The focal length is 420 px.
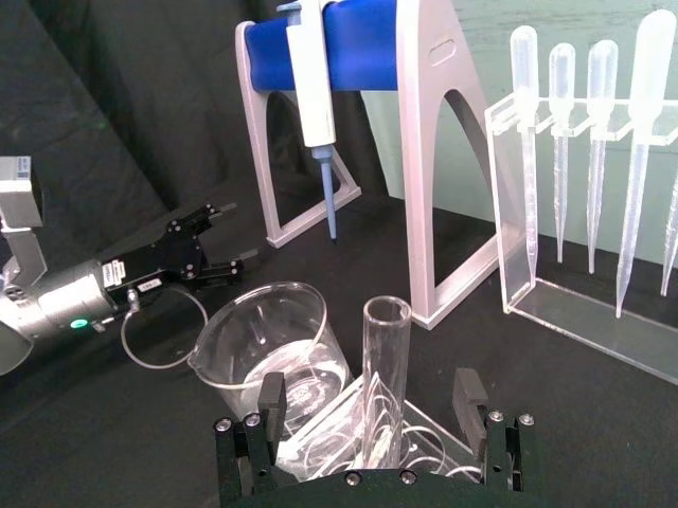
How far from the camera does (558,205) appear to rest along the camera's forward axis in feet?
0.972

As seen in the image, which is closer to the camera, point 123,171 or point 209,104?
point 123,171

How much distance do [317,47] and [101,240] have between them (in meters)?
0.621

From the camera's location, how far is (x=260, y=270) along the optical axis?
1.842 feet

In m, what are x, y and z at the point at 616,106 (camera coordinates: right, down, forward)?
(0.162, -0.087, 0.241)

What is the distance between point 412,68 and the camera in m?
0.291

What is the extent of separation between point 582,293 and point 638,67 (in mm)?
215

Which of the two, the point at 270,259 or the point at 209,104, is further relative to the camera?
the point at 209,104

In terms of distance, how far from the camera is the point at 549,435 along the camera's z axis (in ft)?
0.930

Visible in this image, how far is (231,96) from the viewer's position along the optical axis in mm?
820

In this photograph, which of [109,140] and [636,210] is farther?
[109,140]

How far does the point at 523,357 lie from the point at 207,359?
24.8 centimetres

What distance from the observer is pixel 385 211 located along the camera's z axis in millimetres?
587

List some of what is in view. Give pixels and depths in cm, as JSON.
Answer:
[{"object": "test tube", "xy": [384, 349], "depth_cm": 15.8}]

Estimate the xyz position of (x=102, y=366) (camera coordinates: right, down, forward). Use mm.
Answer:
(-283, 134, 496)

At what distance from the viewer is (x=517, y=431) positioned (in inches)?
5.25

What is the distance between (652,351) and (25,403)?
2.073 ft

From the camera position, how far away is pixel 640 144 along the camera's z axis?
22.8 centimetres
